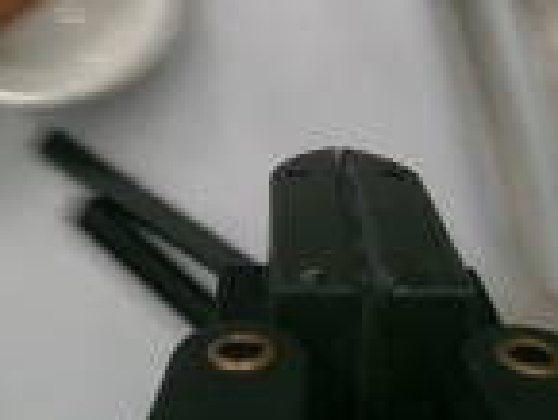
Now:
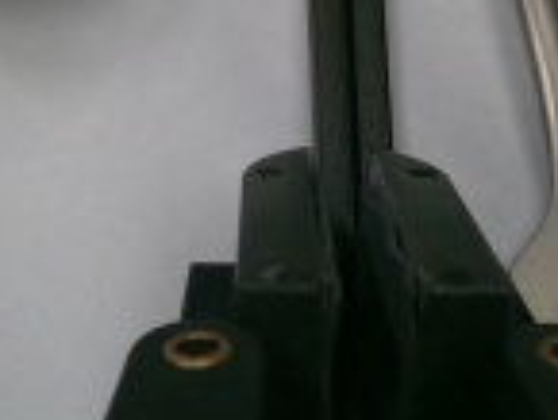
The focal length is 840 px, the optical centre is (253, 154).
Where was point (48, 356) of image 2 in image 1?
[105, 409]
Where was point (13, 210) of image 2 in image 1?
[78, 295]
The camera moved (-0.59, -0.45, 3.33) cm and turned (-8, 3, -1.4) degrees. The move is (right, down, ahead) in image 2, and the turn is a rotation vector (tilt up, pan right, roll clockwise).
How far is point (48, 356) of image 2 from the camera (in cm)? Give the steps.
Match in image 1: (105, 409)
Lens distortion: small
With the camera's turn undone = (105, 409) rotated by (8, -3, 1.4) degrees = (60, 283)
Parallax in y = 283 - 356 = -73 px
Pixels from centre = 283 - 154 = 129 px
Depth = (focal length · move down - pixels from centre · move ahead) / parallax = (840 · (-0.45) - 129 · 3.33) / (-73) = (-378 - 429.57) / (-73) = -807.57 / (-73) = 11.1 cm
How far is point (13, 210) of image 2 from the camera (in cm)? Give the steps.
Match in image 1: (78, 295)
Lens distortion: small
With the camera's turn undone = (78, 295) rotated by (8, -3, 1.4) degrees = (32, 173)
Parallax in y = 173 - 210 = -37 px
Pixels from centre = 173 - 154 = 19 px
Depth = (focal length · move down - pixels from centre · move ahead) / parallax = (840 · (-0.45) - 19 · 3.33) / (-37) = (-378 - 63.27) / (-37) = -441.27 / (-37) = 11.9 cm
